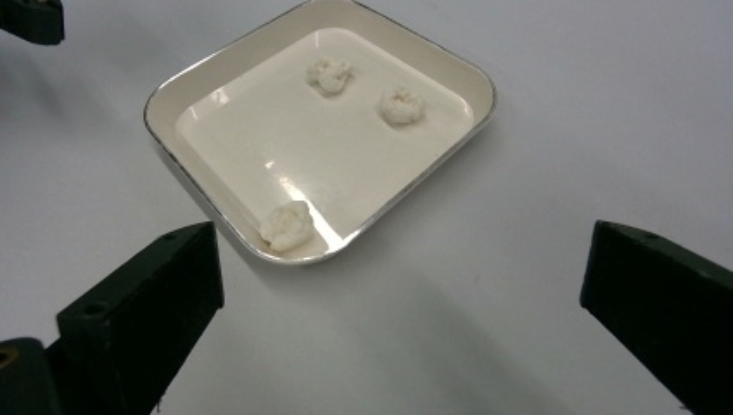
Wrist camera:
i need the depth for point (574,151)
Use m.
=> about 0.191 m
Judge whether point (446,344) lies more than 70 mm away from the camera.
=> yes
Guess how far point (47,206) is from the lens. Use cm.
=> about 19.4 cm
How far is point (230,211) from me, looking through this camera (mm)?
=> about 181 mm
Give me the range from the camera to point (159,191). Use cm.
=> about 19.5 cm
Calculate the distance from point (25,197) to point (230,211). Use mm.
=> about 117 mm
